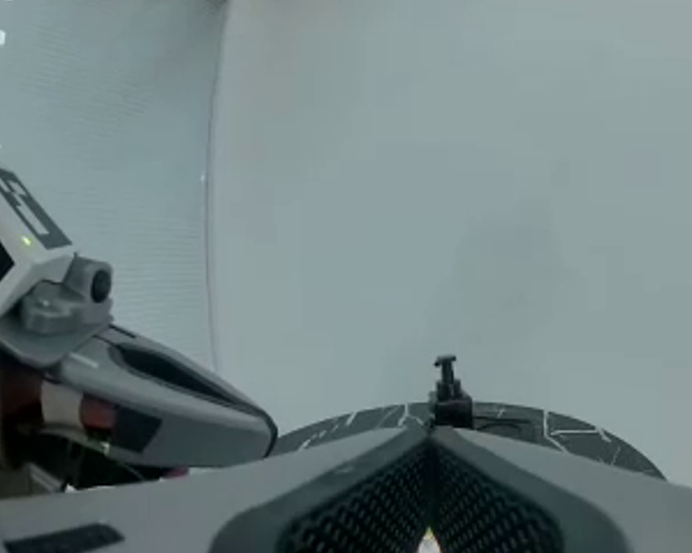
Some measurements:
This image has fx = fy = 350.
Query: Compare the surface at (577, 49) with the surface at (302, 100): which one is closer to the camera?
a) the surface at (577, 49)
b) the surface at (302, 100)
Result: a)
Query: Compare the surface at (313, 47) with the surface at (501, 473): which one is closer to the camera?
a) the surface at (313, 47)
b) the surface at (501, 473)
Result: b)
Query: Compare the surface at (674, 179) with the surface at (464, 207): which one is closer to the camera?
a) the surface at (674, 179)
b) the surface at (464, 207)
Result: a)
